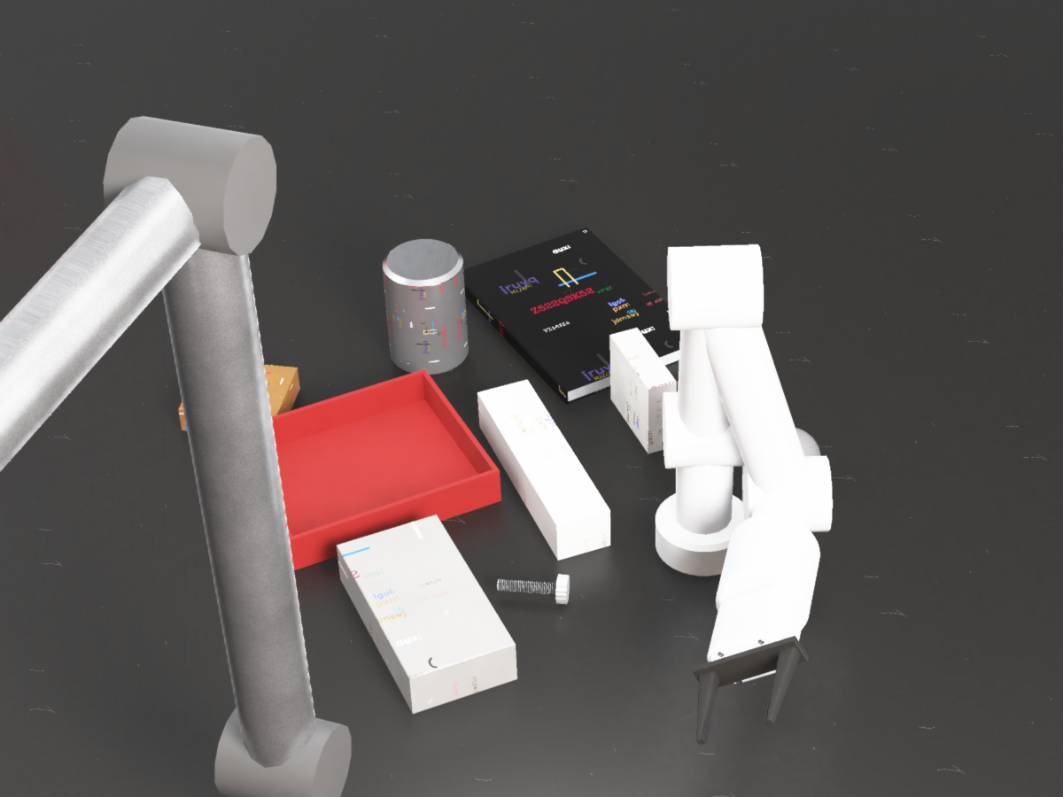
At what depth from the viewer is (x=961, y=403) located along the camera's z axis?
2.021 m

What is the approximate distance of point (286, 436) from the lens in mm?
1998

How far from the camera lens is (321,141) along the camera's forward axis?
2.411m

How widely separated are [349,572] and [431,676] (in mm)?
140

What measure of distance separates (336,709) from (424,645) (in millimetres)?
87

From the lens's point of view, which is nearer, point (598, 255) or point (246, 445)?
point (246, 445)

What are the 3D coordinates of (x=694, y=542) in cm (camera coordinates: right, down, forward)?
(13.4, 11.9, 183.4)

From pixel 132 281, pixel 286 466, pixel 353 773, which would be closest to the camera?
pixel 132 281

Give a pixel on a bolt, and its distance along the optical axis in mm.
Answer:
(539, 587), 1828 mm

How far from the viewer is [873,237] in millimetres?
2233

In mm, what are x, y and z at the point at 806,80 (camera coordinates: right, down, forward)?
(307, -355, 2479)

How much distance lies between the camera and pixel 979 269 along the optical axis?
2.184 meters

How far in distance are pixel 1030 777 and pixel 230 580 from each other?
25.34 inches

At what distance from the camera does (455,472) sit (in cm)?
196.4

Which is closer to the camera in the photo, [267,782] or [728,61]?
[267,782]

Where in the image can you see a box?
[640, 386]

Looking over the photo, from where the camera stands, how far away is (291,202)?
2.318m

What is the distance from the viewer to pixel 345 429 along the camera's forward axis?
2016 millimetres

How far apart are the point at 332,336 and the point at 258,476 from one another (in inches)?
30.54
